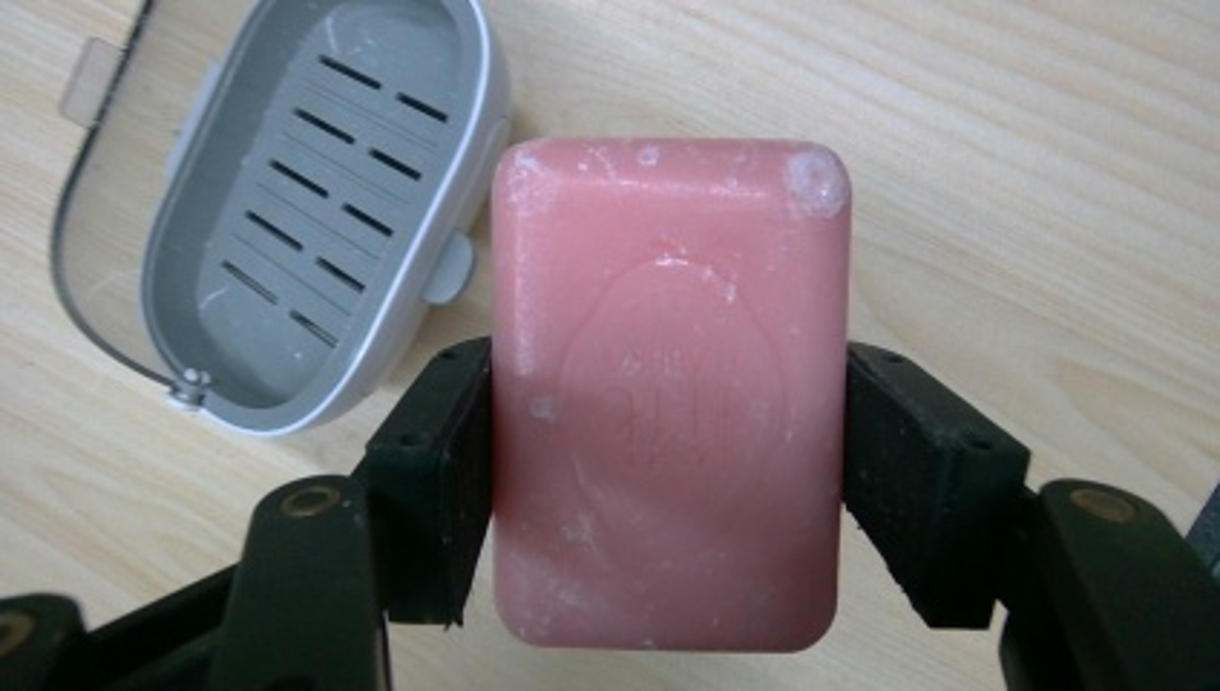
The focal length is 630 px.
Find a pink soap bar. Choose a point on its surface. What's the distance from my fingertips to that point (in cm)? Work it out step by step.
Where the fingertips would meet: at (657, 393), depth: about 11.2 cm
Pink soap bar: at (668, 387), depth: about 8.3 cm
Forward = object depth - fingertip depth = 8.3 - 11.2 = -2.9 cm
Right of the fingertips: about -0.1 cm
Down from the fingertips: about -0.3 cm
Total distance = sqrt(forward^2 + right^2 + down^2) = sqrt((-2.9)^2 + (-0.1)^2 + (-0.3)^2) = 2.9 cm
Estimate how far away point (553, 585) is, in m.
0.086
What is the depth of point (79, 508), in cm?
22.5
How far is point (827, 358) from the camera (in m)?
0.084
